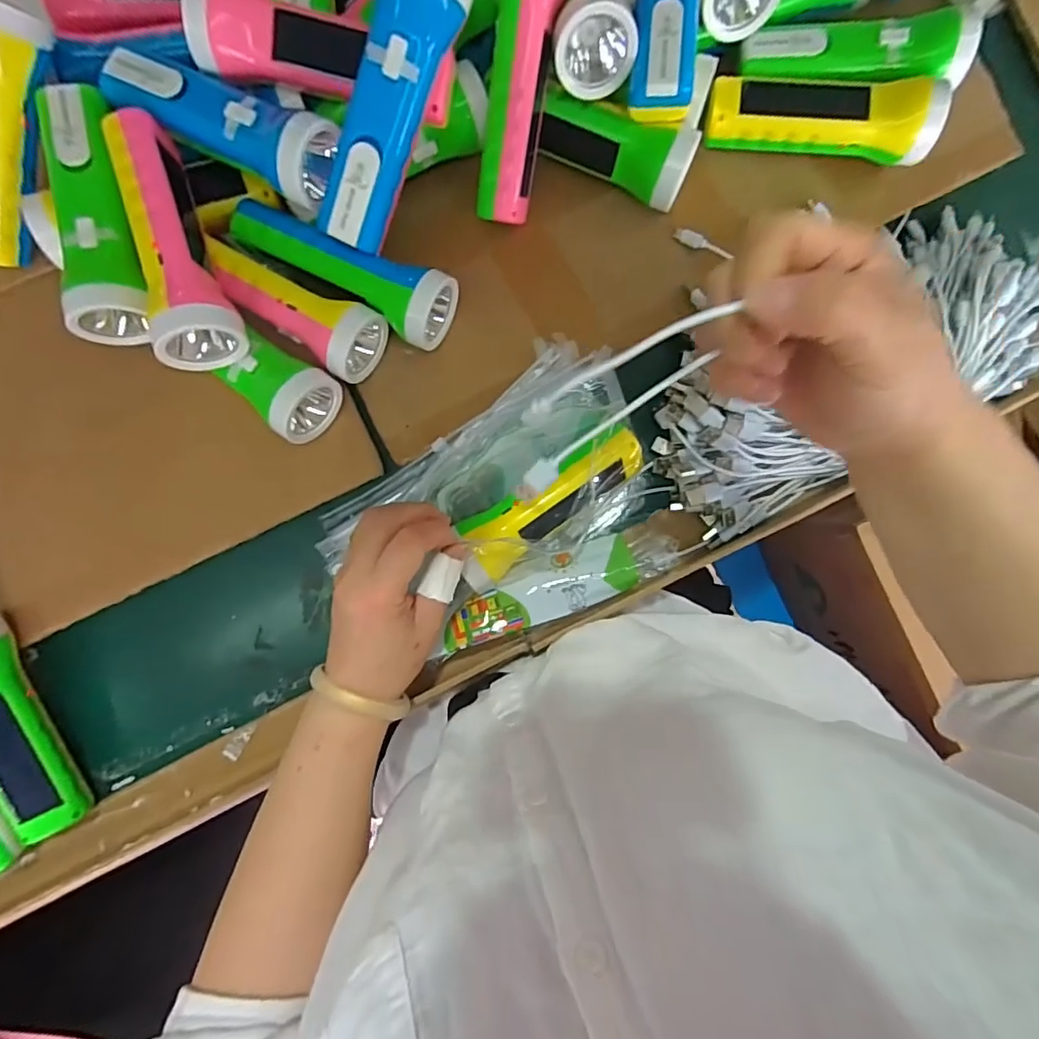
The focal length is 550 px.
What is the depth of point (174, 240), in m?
0.331
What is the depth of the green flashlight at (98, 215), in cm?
35.8
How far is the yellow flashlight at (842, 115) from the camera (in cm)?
40.6
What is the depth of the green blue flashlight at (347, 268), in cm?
39.3
